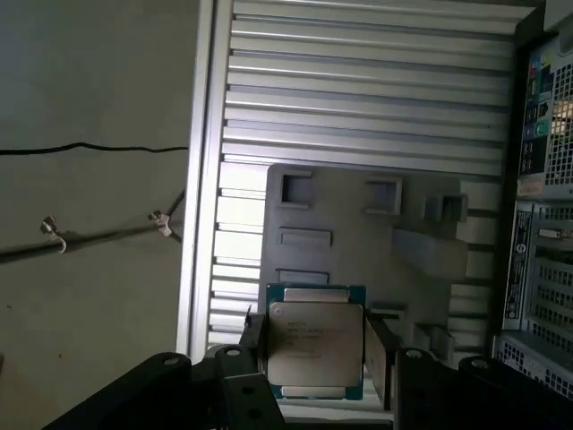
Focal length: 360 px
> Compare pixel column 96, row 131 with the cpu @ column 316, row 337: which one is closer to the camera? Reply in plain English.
The nearer to the camera, of pixel column 96, row 131 and the cpu @ column 316, row 337, is the cpu @ column 316, row 337.
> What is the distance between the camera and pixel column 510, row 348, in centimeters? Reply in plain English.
Along the camera's viewing axis, pixel column 510, row 348 is 37.0 centimeters out.
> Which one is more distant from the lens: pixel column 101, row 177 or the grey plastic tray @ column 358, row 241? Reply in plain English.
Out of pixel column 101, row 177 and the grey plastic tray @ column 358, row 241, the one further from the camera is pixel column 101, row 177.
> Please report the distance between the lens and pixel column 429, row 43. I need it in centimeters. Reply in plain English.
The camera sees pixel column 429, row 43 at a depth of 39.4 centimeters.
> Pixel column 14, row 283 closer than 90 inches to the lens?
yes
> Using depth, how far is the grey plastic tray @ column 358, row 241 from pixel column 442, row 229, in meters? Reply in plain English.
In the real scene, the grey plastic tray @ column 358, row 241 and pixel column 442, row 229 are separated by 0.096 meters, point to point.
